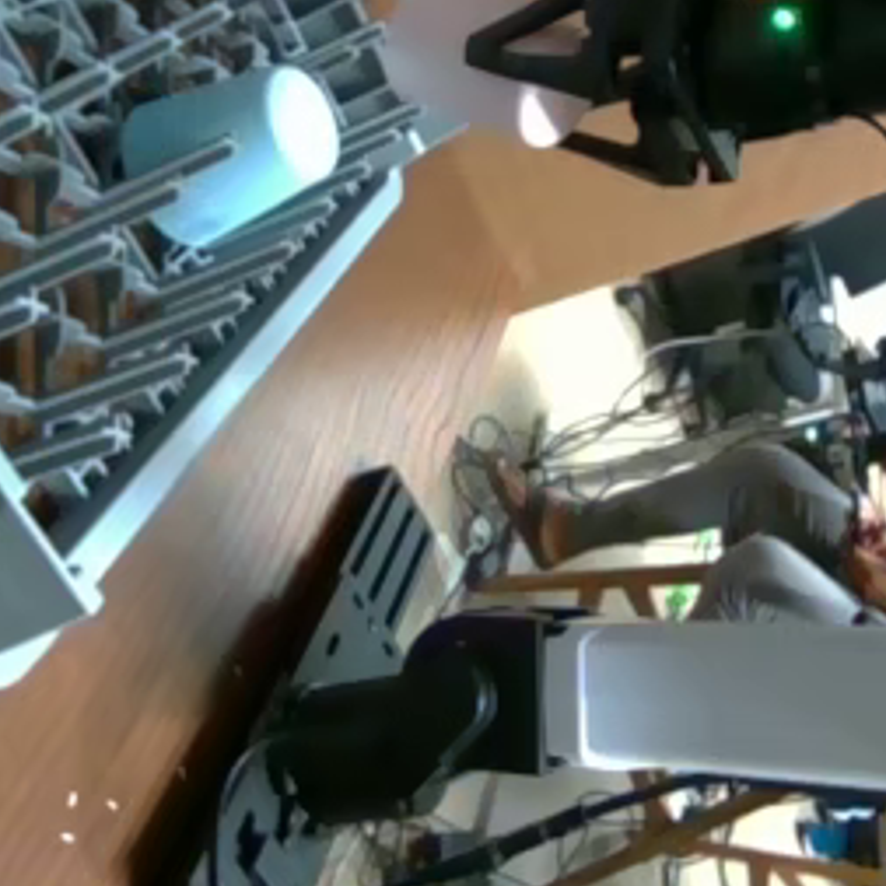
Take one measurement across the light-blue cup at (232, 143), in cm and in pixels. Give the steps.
Actual size ≈ 6.3 cm
Edge pixels: (205, 88), (266, 211)
Size in the image = √((266 − 205)² + (211 − 88)²) = 137 px
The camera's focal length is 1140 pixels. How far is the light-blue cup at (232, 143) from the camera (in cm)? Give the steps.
Depth = focal length × actual size ÷ size in the image = 1140 × 6.3 ÷ 137 = 52.4 cm
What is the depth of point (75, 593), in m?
0.351
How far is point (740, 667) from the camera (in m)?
0.441
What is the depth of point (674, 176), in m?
0.514
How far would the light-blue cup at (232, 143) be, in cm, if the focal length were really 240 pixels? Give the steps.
Depth = focal length × actual size ÷ size in the image = 240 × 6.3 ÷ 137 = 11.0 cm
